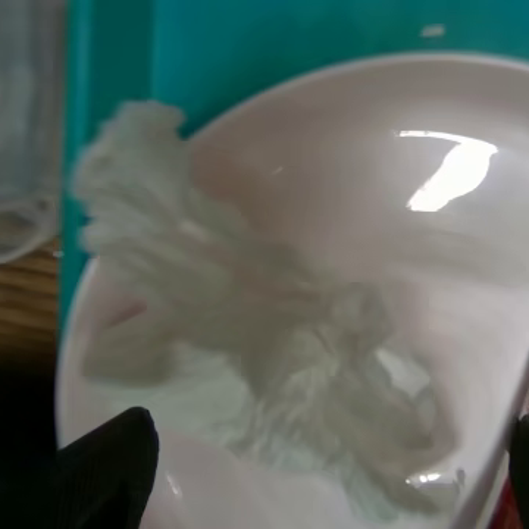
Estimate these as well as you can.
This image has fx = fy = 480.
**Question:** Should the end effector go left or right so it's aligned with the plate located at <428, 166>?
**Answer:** right

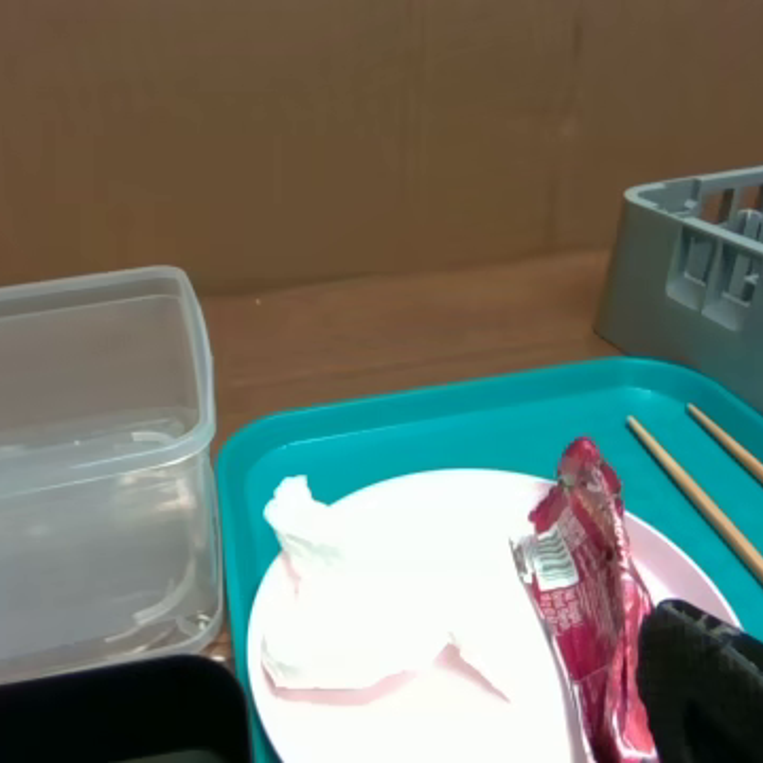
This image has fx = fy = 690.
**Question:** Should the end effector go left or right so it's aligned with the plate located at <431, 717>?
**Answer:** right

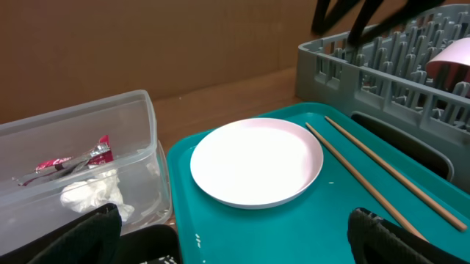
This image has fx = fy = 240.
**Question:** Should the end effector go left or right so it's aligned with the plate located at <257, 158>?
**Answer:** right

